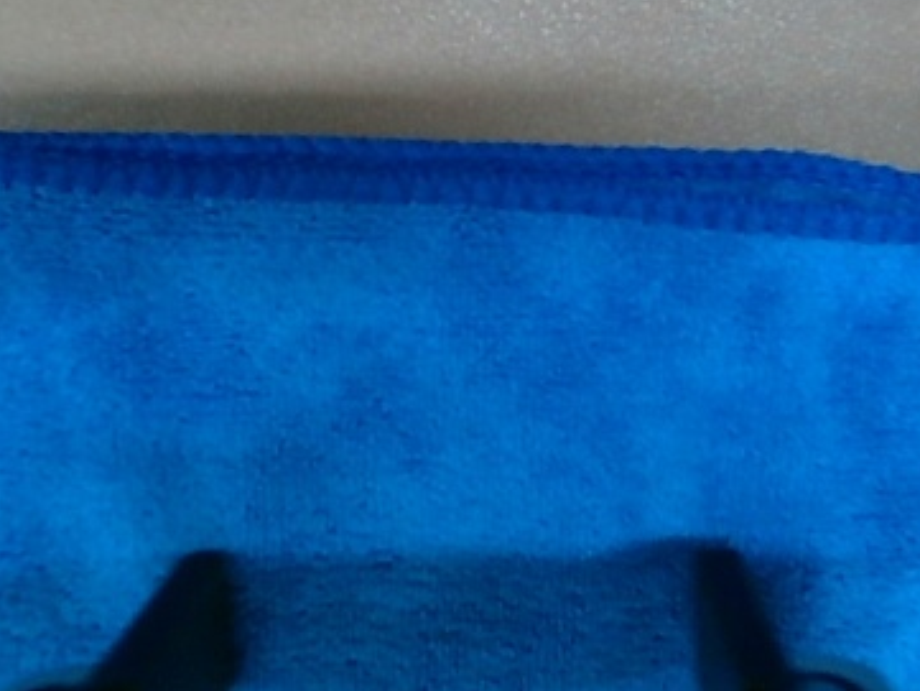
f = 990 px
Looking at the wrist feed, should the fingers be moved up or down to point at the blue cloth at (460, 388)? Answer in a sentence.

In the camera picture, the vertical way to aim at the blue cloth at (460, 388) is up.

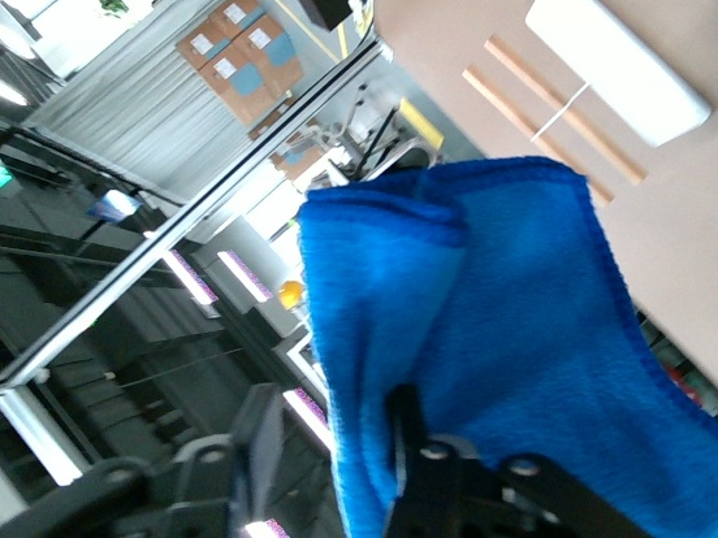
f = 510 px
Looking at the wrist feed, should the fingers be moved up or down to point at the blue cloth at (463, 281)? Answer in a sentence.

In the camera picture, the vertical way to aim at the blue cloth at (463, 281) is up.

